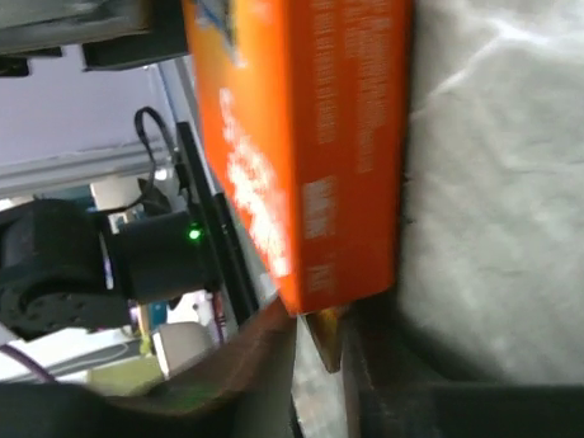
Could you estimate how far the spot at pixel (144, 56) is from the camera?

19.7 cm

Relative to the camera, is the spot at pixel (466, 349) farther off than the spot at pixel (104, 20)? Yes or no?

no

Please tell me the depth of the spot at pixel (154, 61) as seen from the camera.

20.0 cm

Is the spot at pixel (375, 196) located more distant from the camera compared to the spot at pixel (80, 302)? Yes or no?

no

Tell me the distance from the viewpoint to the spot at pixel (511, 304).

8.1 cm

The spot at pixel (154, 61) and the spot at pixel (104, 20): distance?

8.1 cm

